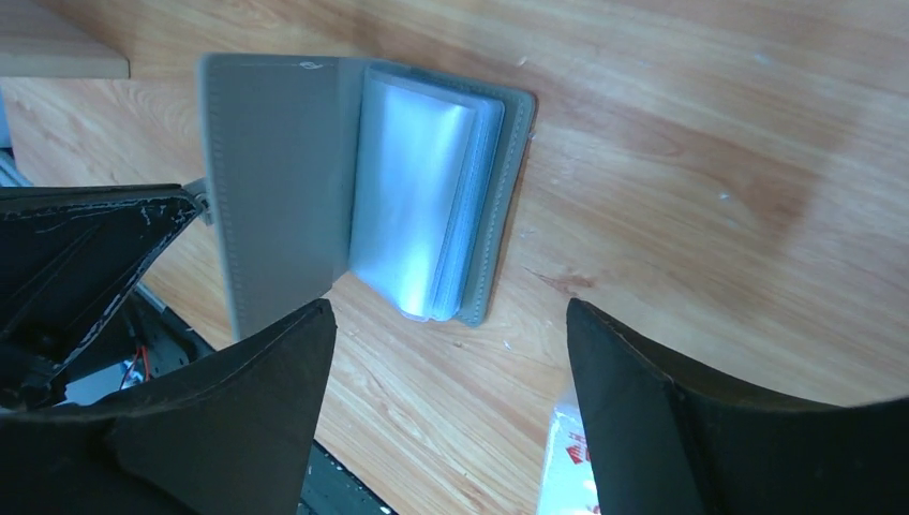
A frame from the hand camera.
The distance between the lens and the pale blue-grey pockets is 188 millimeters.
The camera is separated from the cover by 168 millimeters.
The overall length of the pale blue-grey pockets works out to 96 millimeters.
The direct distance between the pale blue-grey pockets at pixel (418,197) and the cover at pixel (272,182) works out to 56 millimeters.
